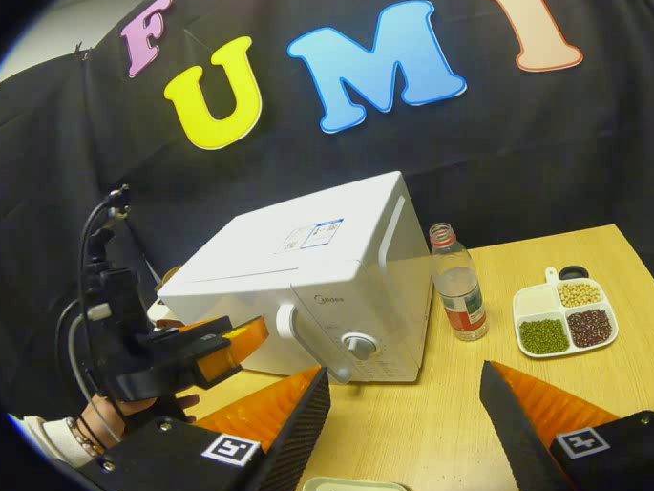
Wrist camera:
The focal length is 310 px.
Q1. How much further away from here is the point at column 170, row 97 than the point at column 288, row 49? Tell me briefly.
A1. About 132 mm.

Q2. Is the point at column 144, row 177 or is the point at column 576, row 197 the farther one from the camera? Tell me briefly.
A2. The point at column 144, row 177 is further.

Q3. Find the depth of the point at column 147, row 218. Tell me briefly.
A3. 956 mm from the camera.

Q4. The point at column 576, row 197 to the point at column 288, row 49, how far? Tell me briefly.
A4. About 812 mm, straight-line.

Q5. Tell me the distance from the viewpoint to the point at column 235, row 168. Tell me briefly.
A5. Around 809 mm.

Q6. Could you estimate how far the point at column 508, row 212 is from the camera? Tell me briefly.
A6. 624 mm from the camera.

Q7. what is distance between the point at column 170, row 97 and the point at column 508, row 212
Tell me briefly.
A7. Roughly 1014 mm.

